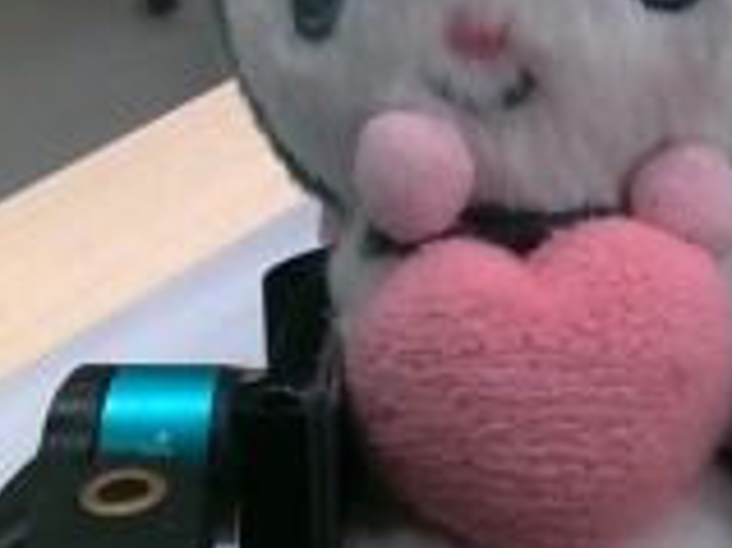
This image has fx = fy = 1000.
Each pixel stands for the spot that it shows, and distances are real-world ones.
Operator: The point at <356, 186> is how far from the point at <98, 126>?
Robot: 49.1 in
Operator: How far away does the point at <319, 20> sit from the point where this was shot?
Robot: 2.7 in
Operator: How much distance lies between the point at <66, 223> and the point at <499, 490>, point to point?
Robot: 13.4 in
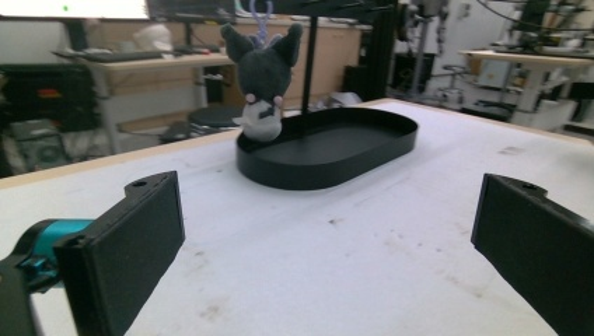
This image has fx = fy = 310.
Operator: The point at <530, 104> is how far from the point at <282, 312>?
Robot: 91.1 in
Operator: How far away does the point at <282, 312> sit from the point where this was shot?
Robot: 7.3 in
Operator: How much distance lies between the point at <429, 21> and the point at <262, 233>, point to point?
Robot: 145.8 in
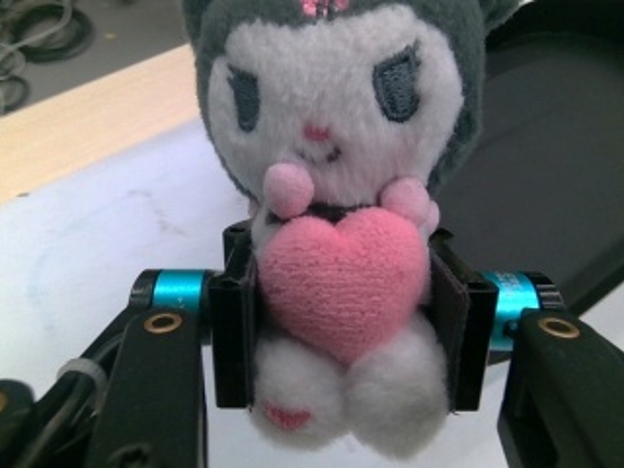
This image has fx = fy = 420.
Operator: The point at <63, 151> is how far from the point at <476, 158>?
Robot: 10.0 in
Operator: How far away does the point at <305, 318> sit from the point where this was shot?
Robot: 2.4 in
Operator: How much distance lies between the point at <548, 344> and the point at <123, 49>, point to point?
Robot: 53.0 in
